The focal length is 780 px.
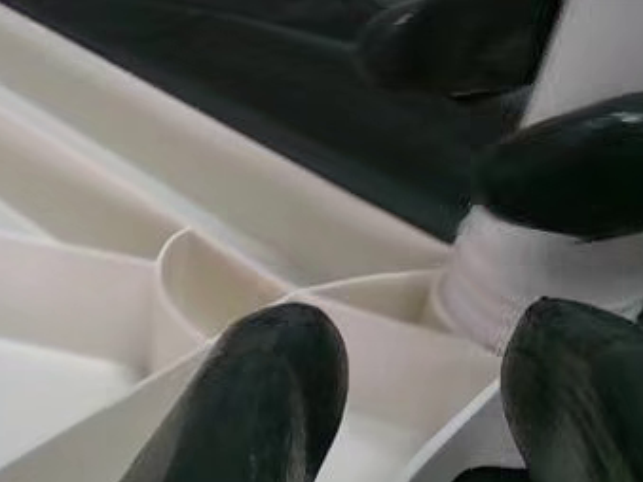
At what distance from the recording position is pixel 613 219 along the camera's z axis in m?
0.147

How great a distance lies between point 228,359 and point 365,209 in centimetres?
15.9

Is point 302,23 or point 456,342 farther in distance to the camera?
point 302,23

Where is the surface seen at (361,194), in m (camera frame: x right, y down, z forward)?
(0.014, -0.016, 0.274)

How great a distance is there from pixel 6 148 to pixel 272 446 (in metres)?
0.218

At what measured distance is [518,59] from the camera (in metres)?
0.209

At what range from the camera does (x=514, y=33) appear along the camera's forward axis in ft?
0.677

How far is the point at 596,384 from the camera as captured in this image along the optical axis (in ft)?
0.231

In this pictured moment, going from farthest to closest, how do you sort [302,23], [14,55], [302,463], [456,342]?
[302,23], [14,55], [456,342], [302,463]

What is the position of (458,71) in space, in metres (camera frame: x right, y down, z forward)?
(0.036, -0.045, 0.206)

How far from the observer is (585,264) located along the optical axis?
0.183 metres

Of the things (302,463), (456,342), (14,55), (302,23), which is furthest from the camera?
(302,23)

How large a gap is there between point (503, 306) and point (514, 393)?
0.098 metres

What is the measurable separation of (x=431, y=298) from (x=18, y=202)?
137 millimetres

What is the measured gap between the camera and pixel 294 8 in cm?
47.2

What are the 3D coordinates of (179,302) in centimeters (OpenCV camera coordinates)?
(-3.7, 1.6, 20.2)

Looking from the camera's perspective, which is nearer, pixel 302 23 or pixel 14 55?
pixel 14 55

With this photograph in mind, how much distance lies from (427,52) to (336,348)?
0.129 m

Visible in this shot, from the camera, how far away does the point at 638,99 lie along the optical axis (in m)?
0.151

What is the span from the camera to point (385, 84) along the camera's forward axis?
0.672 ft

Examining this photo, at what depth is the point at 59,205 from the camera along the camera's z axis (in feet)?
0.798
